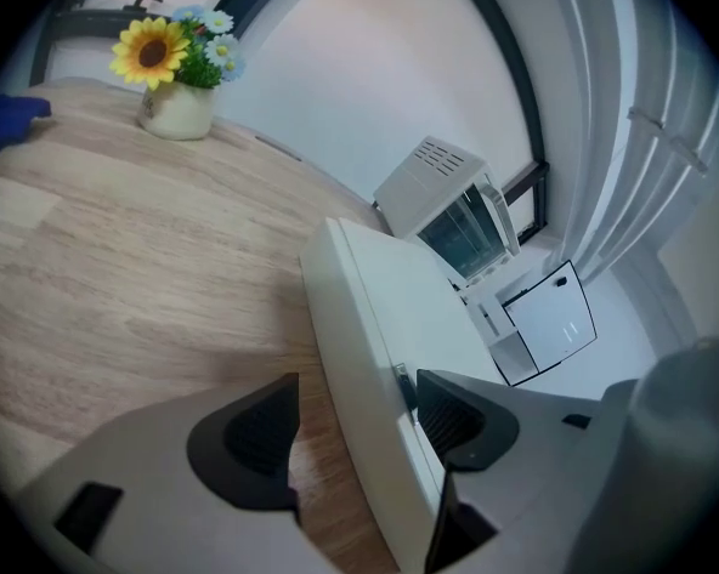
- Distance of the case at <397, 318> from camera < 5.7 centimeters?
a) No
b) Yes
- a
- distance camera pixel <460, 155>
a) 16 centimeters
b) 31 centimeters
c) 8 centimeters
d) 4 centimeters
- b
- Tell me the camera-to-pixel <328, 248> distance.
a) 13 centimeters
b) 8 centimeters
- a
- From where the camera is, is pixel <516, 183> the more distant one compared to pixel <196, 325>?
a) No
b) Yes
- b
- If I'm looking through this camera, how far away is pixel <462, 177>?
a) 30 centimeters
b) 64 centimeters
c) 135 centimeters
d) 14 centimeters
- a
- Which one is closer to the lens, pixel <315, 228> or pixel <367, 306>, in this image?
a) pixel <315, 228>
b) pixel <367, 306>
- b
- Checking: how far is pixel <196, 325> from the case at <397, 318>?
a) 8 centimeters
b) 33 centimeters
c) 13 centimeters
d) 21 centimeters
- c
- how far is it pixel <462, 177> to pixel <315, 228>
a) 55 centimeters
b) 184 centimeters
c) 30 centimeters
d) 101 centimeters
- c
